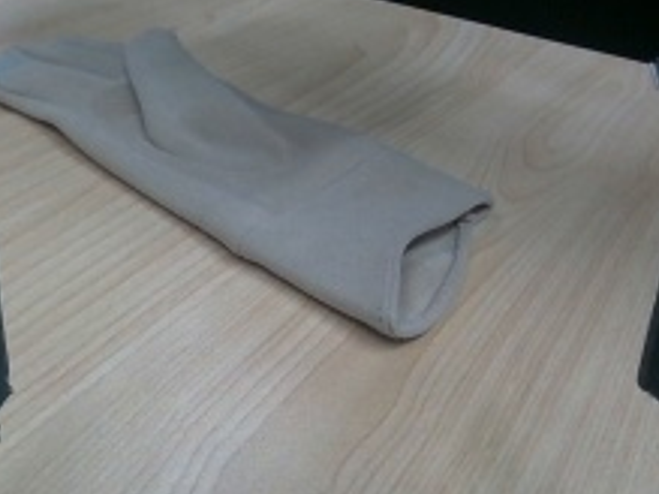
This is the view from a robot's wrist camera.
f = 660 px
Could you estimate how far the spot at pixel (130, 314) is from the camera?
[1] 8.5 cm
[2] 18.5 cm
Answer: 2
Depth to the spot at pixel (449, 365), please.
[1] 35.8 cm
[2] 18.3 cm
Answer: 2
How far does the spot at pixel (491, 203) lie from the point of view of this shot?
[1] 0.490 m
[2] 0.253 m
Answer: 2
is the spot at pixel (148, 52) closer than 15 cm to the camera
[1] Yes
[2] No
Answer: 2
